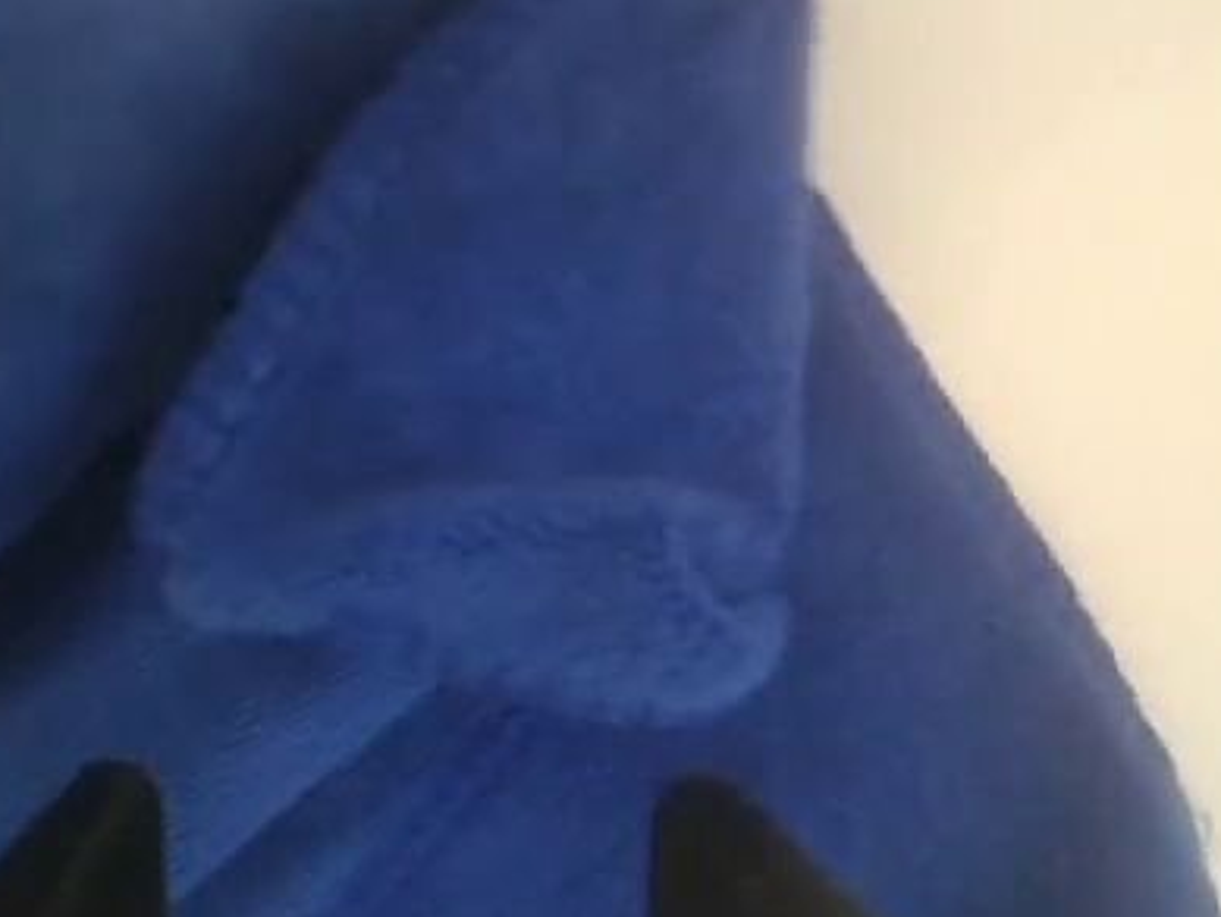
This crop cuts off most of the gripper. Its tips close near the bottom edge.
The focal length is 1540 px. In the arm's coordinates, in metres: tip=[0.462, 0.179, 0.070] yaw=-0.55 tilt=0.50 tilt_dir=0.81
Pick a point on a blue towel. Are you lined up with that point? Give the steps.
Blue towel: at (205, 287)
Where the gripper would land: (334, 829)
Gap right in the image ≈ -0.017 m
Gap up in the image ≈ 0.058 m
Image right, in the arm's axes = (cos(yaw), sin(yaw)) = (cos(-0.55), sin(-0.55)) = (0.853, -0.523)
Image up, in the arm's axes = (-sin(yaw), cos(yaw)) = (0.523, 0.853)
Move = gap right * image right + gap up * image up = -0.017 * (0.853, -0.523) + 0.058 * (0.523, 0.853) = (0.016, 0.058) m
New position = tip + move = (0.462, 0.179) + (0.016, 0.058) = (0.478, 0.237) m
Distance to move = sqrt(0.016^2 + 0.058^2) = 0.060 m
Lined up (within 0.02 m)? 0.060 >= 0.02, so no
